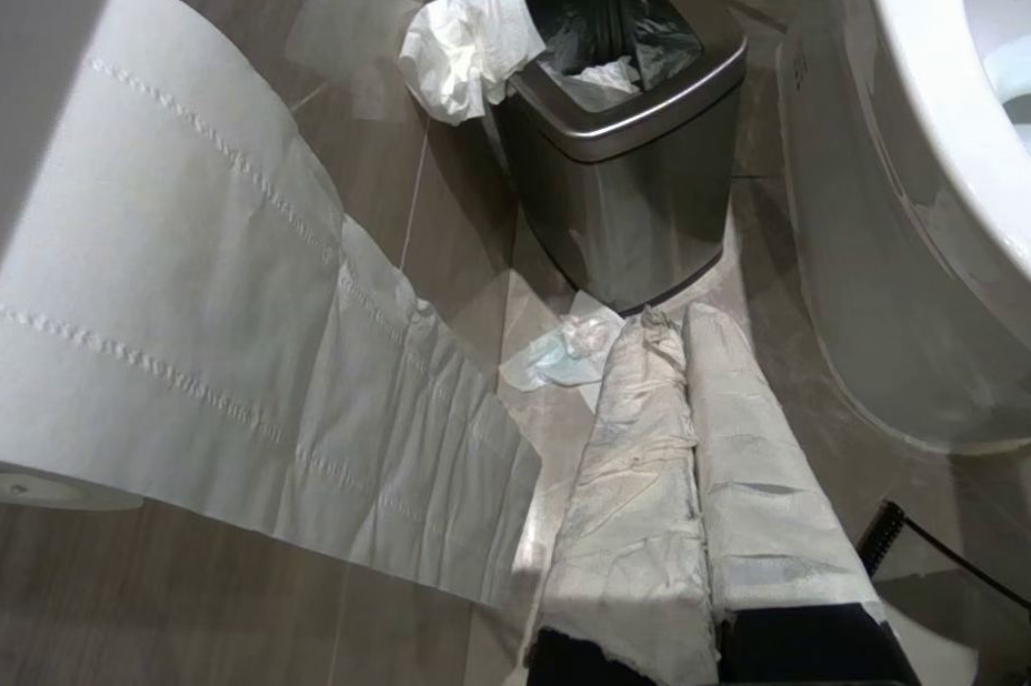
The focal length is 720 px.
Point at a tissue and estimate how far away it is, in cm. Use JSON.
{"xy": [471, 36], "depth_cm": 57.2}
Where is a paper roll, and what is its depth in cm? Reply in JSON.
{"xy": [176, 346], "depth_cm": 14.8}
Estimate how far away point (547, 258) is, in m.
0.85
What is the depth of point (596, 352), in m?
0.77
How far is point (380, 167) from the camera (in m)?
0.51
